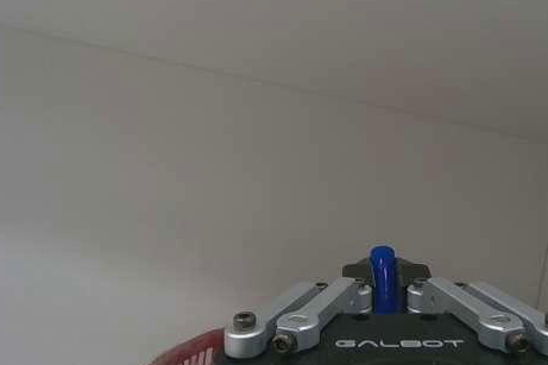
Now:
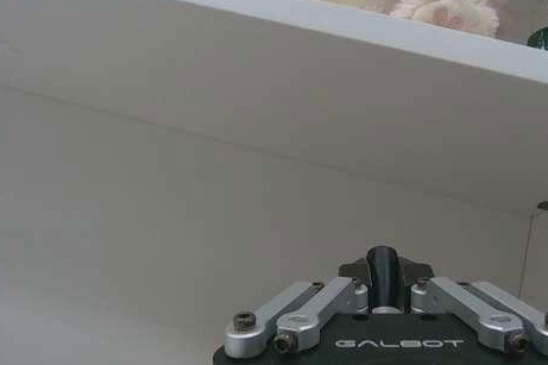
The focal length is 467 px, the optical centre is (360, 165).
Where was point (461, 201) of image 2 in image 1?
[489, 131]
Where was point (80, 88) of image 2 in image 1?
[63, 22]
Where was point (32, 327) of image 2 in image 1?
[50, 274]
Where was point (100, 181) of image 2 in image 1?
[100, 123]
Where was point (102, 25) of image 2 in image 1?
out of view
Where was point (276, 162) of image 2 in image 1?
[285, 95]
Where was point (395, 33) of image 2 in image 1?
out of view
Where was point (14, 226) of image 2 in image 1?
[18, 173]
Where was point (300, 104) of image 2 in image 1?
[306, 30]
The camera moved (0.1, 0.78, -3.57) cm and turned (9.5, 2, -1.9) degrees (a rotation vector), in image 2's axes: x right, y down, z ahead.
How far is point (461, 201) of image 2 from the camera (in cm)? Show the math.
In image 1: (489, 131)
Lens distortion: small
With the camera's turn undone = (489, 131) rotated by (-9.5, -2, 1.9) degrees = (472, 213)
Disparity in y = 213 - 201 = 12 px
Pixels from centre = 213 - 165 = 48 px
Depth = (focal length * move down - pixels from centre * move ahead) / disparity = (467 * 0.78 - 48 * (-3.57)) / 12 = (364.26 - (-171.36)) / 12 = 535.62 / 12 = 44.6 cm
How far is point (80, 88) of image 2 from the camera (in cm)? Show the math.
In image 1: (63, 22)
Lens distortion: small
With the camera's turn undone = (63, 22) rotated by (-9.5, -2, 1.9) degrees = (55, 91)
Disparity in x = 55 - 80 = -25 px
Pixels from centre = 55 - 360 = -305 px
Depth = (focal length * move right - pixels from centre * move ahead) / disparity = (467 * 0.1 - (-305) * (-3.57)) / (-25) = (46.7 - 1088.85) / (-25) = -1042.15 / (-25) = 41.7 cm
